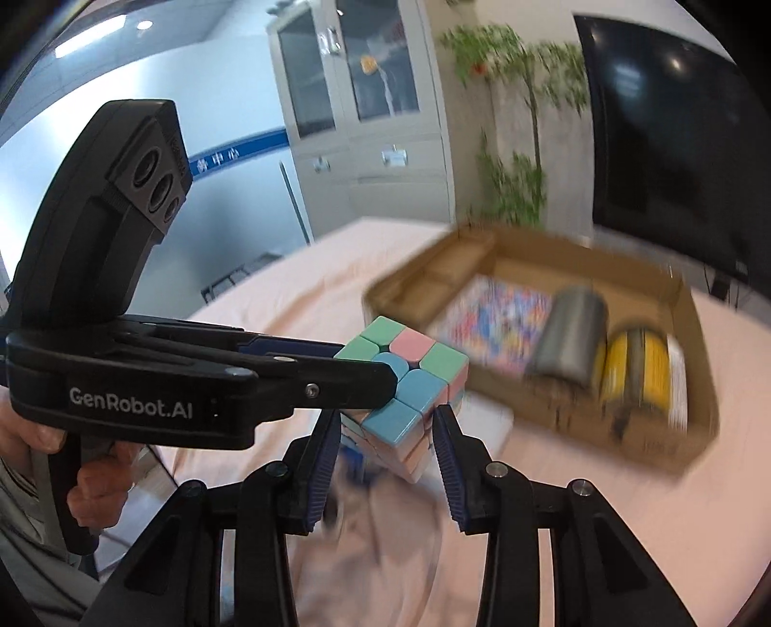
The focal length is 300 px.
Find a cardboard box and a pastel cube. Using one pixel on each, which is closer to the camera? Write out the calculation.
Cardboard box: pixel (638, 290), depth: about 39.9 cm
Pastel cube: pixel (410, 345), depth: about 15.5 cm
Depths: 15.5 < 39.9
Closer to the camera: pastel cube
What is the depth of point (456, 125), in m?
0.773
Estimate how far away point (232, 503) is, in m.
0.063
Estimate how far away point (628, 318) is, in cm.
37.7
